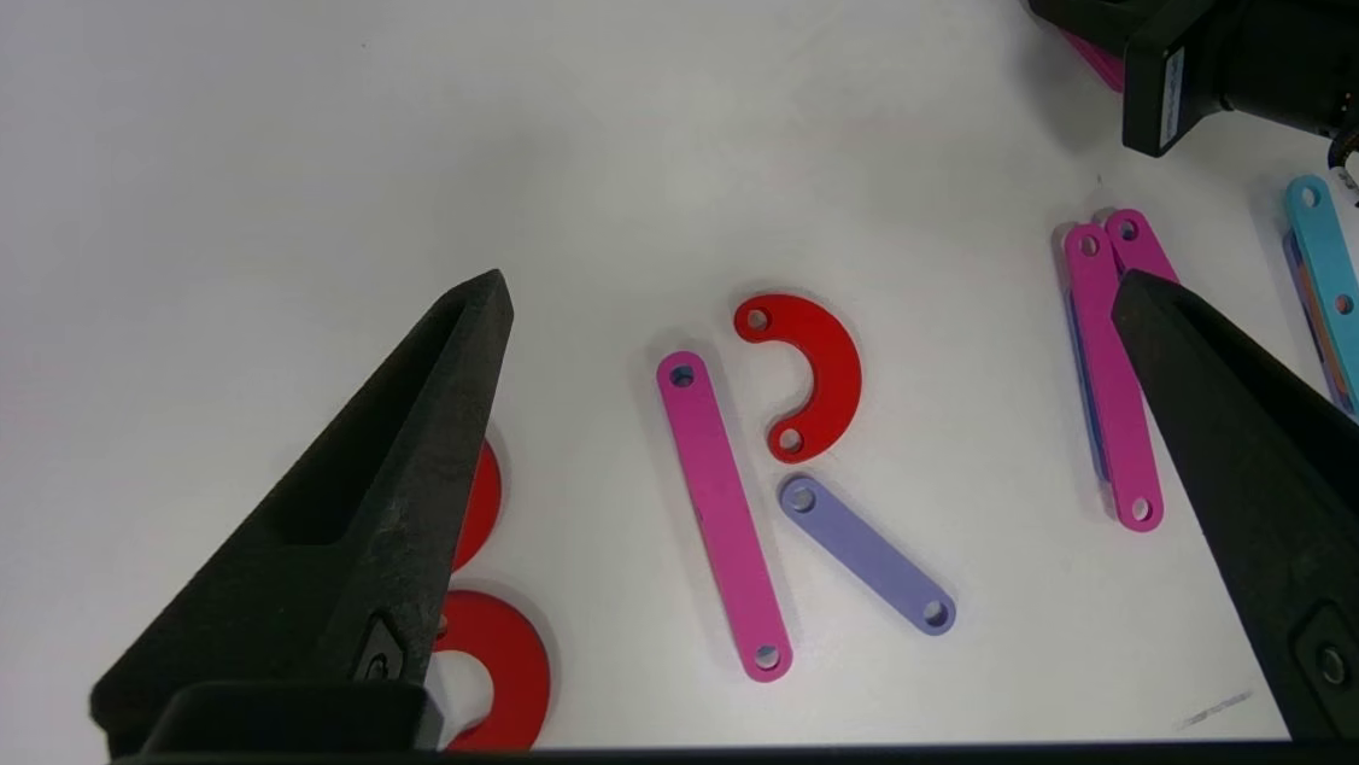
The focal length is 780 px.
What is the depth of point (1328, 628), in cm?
7.8
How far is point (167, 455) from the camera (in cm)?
28.9
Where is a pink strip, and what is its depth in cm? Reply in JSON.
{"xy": [709, 468], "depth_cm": 30.2}
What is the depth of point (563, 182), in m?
0.316
